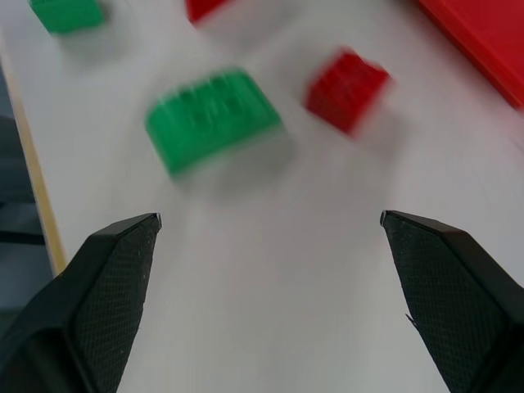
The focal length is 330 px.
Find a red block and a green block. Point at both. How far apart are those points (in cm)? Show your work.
Red block: at (346, 88), depth ≈ 16.8 cm
Green block: at (224, 110), depth ≈ 15.9 cm
Offset in the image plane ≈ 6.4 cm
Depth offset = 16.8 - 15.9 = 0.9 cm
Distance = √(offset in the image plane² + depth offset²) = √(6.4² + 0.9²) = 6.5 cm
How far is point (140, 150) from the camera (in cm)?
17.3
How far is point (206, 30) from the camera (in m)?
0.21
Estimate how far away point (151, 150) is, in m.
0.17
